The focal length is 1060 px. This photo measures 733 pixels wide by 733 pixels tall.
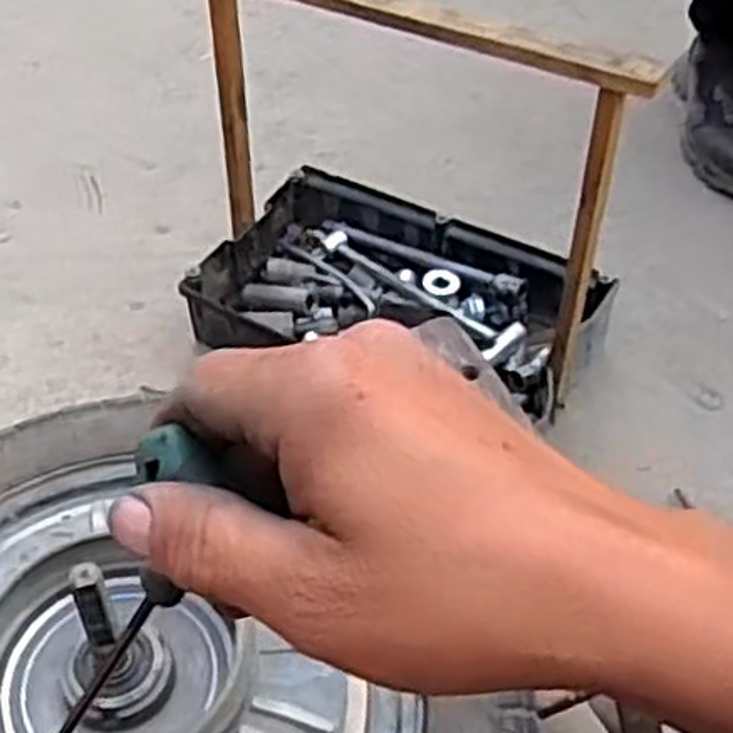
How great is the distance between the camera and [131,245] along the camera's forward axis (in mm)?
1118

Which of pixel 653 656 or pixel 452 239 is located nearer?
pixel 653 656

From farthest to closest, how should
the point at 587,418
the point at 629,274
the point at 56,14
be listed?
the point at 56,14
the point at 629,274
the point at 587,418

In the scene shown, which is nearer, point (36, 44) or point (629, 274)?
point (629, 274)

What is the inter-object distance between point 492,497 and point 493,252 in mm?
808

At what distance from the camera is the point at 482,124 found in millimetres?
1260

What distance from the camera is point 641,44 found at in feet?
4.294

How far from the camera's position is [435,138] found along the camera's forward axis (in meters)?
1.238

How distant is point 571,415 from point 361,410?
74.5 centimetres

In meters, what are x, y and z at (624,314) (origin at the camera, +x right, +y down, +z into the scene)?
(0.250, -0.051, 1.041)

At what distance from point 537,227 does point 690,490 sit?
312mm

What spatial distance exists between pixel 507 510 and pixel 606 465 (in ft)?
2.364

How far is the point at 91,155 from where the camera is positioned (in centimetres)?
121.7

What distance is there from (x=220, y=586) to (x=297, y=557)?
0.020m

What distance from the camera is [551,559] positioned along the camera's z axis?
9.43 inches

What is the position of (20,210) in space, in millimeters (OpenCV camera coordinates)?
(-384, -173, 1155)

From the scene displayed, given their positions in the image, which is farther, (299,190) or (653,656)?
(299,190)

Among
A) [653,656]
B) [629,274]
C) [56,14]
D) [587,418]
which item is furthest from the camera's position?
[56,14]

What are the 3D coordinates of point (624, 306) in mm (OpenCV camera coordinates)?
(252, -59, 1048)

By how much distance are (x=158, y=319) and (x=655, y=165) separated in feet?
1.810

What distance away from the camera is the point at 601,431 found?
959 millimetres

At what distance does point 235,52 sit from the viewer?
867 mm

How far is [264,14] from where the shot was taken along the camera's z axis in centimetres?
137.7
